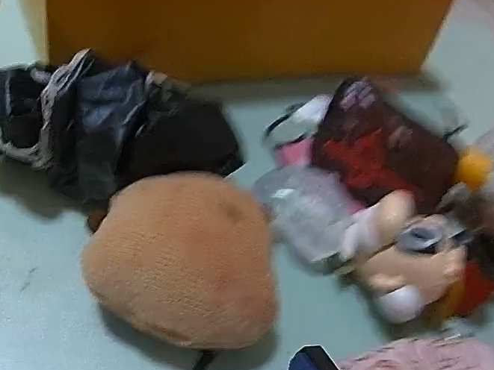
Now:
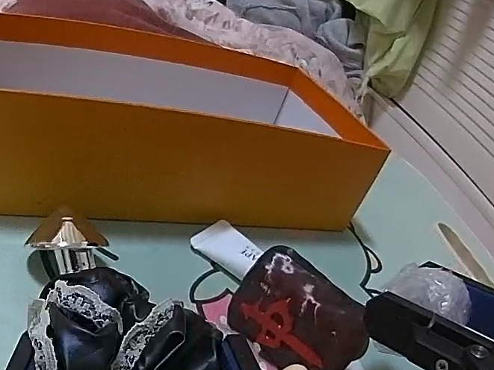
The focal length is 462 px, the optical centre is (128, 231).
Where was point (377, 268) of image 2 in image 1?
[463, 125]
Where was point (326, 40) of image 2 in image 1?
out of view
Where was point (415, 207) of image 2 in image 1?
out of view
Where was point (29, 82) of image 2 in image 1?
out of view
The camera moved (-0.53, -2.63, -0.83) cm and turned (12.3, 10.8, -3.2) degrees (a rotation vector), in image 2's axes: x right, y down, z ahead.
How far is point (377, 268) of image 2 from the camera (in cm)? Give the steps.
In image 1: (463, 125)
Lens distortion: too large to triangulate
Depth by eye ≈ 26.8 cm
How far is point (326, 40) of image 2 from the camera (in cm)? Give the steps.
In image 1: out of view, so can't triangulate
Depth by eye ≈ 104.9 cm
